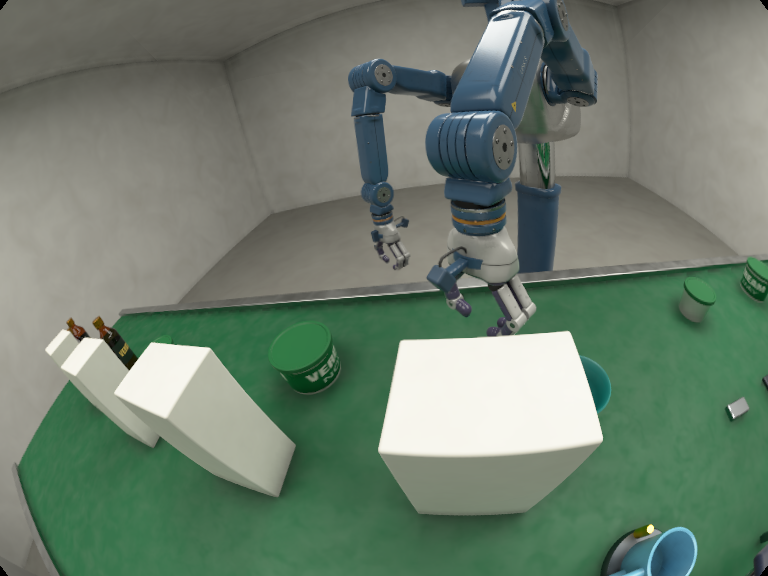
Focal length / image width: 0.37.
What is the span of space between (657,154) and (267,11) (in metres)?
5.522

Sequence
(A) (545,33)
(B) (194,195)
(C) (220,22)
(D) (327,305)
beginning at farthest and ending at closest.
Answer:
(B) (194,195) → (C) (220,22) → (D) (327,305) → (A) (545,33)

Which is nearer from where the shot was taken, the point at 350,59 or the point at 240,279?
the point at 240,279

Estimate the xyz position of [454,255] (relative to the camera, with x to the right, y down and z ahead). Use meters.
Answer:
(0.079, -0.036, 0.310)

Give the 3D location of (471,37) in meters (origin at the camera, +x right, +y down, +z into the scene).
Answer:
(1.197, -3.428, 2.713)

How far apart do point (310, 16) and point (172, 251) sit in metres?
3.680

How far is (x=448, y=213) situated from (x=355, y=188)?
1900 mm

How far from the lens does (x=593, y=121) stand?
3.011 meters

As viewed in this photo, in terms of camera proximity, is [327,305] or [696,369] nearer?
[696,369]

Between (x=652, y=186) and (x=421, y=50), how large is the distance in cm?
392.8

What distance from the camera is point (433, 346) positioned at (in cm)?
19.8

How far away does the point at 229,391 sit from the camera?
26.4 cm

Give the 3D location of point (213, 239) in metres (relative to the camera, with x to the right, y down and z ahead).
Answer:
(-2.340, -0.666, 3.402)

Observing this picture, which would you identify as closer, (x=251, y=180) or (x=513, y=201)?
(x=513, y=201)

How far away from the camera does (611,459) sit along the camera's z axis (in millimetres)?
238

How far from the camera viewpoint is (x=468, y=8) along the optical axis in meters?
2.434

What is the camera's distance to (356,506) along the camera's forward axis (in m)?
0.283

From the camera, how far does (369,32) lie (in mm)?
2856

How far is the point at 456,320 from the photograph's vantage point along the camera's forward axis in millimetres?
526

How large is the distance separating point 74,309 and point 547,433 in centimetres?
311.6

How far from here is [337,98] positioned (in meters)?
3.518

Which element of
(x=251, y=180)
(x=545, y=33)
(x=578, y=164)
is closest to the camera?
(x=545, y=33)

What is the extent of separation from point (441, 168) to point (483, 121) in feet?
0.219
